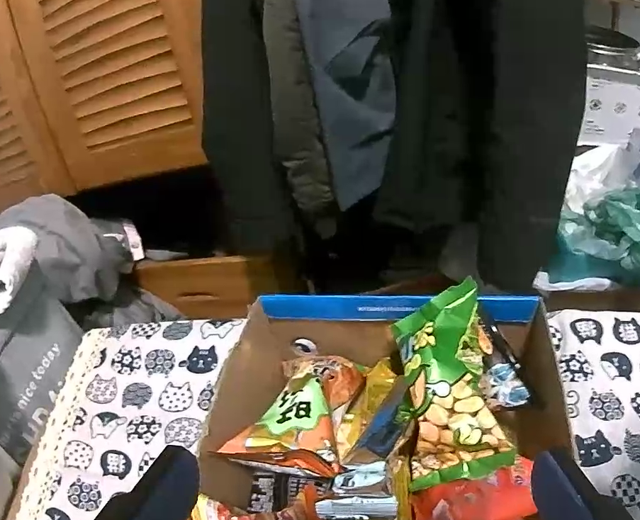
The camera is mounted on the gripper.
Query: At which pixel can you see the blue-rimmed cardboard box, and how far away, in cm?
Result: x=554, y=401, 24.0 cm
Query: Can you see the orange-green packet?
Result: yes
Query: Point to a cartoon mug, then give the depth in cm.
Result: This photo doesn't show any cartoon mug.
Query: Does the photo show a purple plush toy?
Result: no
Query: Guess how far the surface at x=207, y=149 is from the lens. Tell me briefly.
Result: Looking through the camera, the surface at x=207, y=149 is about 62.7 cm away.
